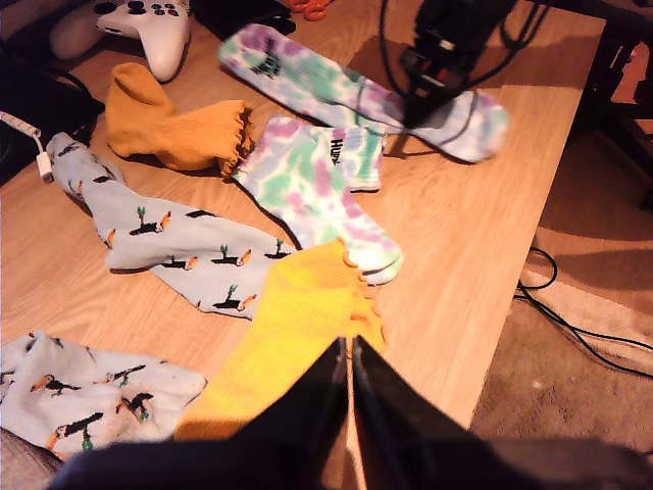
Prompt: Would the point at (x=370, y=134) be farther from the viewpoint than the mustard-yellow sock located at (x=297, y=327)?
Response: yes

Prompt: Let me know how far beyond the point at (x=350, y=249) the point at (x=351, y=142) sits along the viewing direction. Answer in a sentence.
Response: It's 7.4 centimetres deeper.

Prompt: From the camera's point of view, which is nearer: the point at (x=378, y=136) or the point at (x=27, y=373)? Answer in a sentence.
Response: The nearer one is the point at (x=27, y=373).

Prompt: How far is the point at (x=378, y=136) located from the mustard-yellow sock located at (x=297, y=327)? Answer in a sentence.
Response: They're about 21.2 centimetres apart.

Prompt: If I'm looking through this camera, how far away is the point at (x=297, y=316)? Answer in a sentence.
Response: It's roughly 29.5 centimetres from the lens.

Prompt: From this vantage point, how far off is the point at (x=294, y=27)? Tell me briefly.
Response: 57.5 centimetres or so.

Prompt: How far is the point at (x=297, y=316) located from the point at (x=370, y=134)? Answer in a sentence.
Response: The distance is about 20.9 centimetres.

